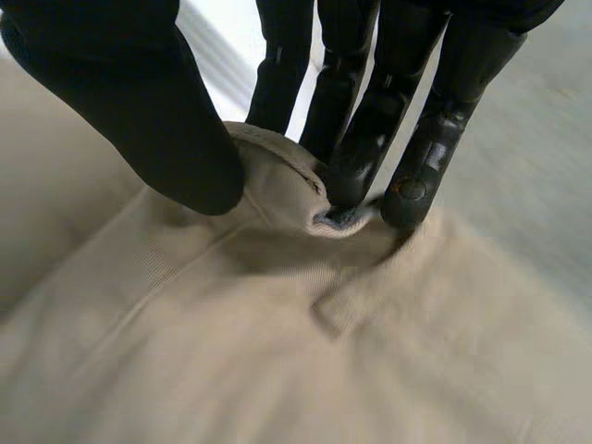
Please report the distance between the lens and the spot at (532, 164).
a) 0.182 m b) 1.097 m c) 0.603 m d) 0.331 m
c
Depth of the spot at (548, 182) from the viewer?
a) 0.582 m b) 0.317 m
a
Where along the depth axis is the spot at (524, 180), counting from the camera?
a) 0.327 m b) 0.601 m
b
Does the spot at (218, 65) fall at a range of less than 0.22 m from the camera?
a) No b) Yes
a
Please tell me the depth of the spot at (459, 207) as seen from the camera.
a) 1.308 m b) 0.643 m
b
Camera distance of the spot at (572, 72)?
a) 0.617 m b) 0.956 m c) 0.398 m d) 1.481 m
a
